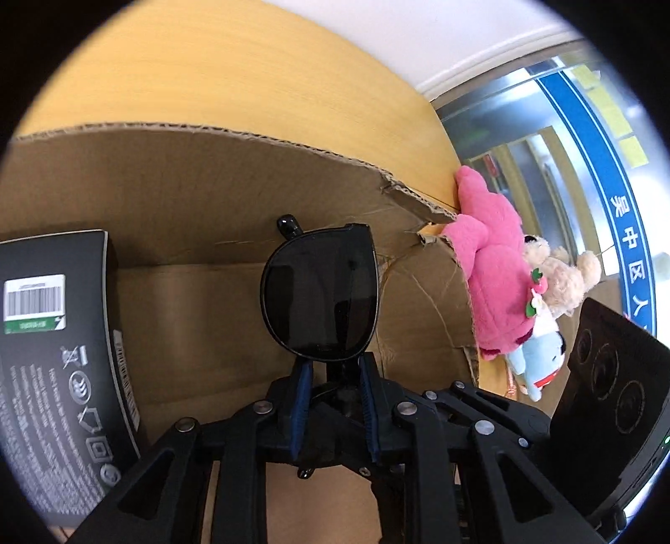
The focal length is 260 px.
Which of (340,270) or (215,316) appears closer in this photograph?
(340,270)

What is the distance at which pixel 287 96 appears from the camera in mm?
224

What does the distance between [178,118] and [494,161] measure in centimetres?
72.2

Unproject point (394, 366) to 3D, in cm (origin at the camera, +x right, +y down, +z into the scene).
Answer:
(4.6, 6.1, 19.5)

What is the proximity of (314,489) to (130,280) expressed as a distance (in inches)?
7.33

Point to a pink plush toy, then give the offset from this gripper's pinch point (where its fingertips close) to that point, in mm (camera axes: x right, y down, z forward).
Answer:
[490, 268], offset (185, -61, 141)

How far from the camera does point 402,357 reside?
19.1 centimetres

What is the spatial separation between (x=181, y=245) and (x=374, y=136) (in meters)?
0.30

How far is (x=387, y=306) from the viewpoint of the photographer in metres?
0.20

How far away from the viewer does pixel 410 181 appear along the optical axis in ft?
1.11

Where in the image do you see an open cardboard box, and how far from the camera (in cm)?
[201, 188], 8.5 cm

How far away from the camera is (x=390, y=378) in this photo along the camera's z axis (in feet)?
0.65

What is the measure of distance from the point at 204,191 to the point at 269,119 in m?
0.17

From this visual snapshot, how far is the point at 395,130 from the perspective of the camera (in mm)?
359

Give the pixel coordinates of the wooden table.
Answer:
[234,67]

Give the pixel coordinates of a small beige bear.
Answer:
(561, 272)

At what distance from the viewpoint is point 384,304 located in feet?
0.66

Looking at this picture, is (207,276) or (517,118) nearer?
(207,276)

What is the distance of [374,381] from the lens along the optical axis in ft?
0.31

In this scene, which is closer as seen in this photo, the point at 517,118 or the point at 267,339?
the point at 267,339

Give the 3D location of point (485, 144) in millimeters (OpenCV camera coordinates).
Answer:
(418, -407, 554)
